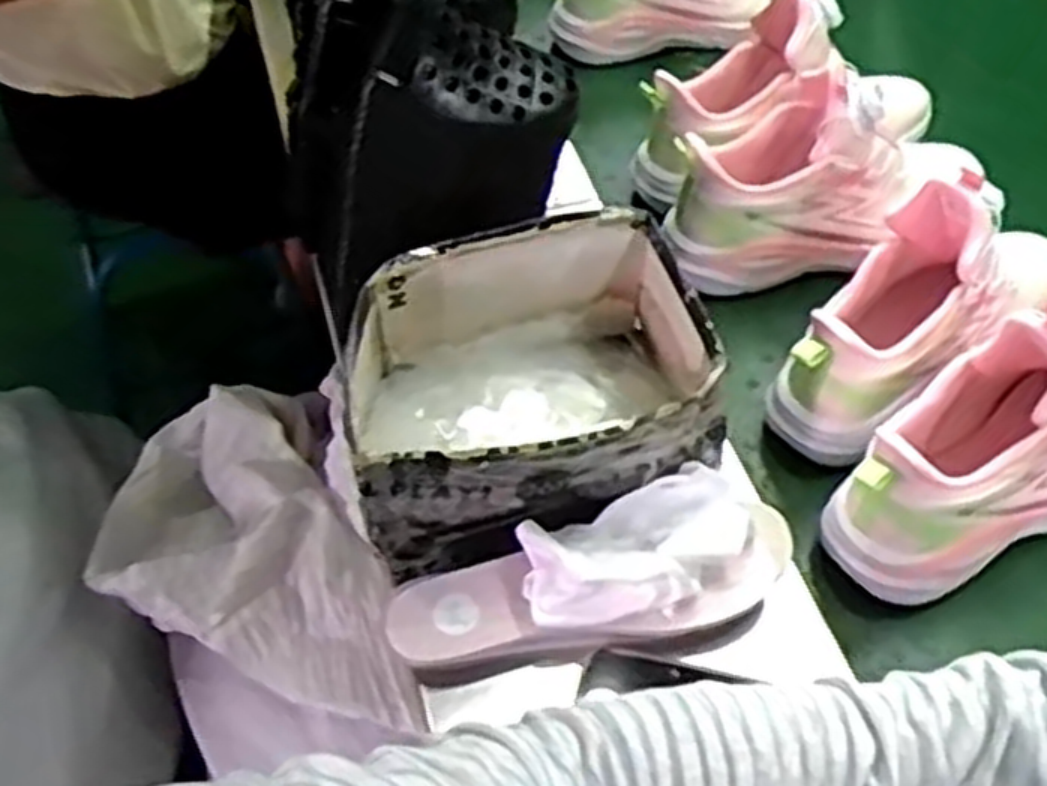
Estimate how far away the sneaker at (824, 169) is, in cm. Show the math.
Edge pixels: (686, 280), (972, 155)
Real size across the view ≈ 24.5 cm
Size in the image = sqrt((972 - 686)^2 + (280 - 155)^2) = 312 px
Focal length ≈ 1100 px
Depth = focal length * real size / size in the image = 1100 * 24.5 / 312 = 86.4 cm
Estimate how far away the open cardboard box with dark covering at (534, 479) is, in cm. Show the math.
Edge pixels: (345, 434), (720, 340)
Real size across the view ≈ 24.1 cm
Size in the image = sqrt((720 - 345)^2 + (434 - 340)^2) = 387 px
Depth = focal length * real size / size in the image = 1100 * 24.1 / 387 = 68.5 cm
